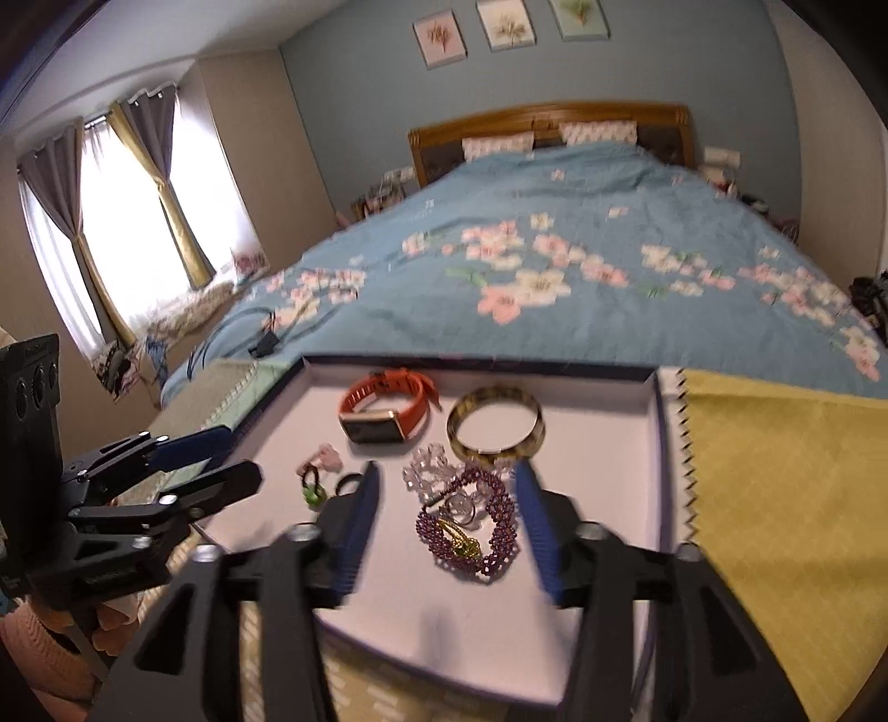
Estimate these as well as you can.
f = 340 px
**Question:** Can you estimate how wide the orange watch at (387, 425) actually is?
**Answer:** Best guess: 7.1 centimetres.

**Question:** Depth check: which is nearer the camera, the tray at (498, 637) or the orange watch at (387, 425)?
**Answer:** Closer: the tray

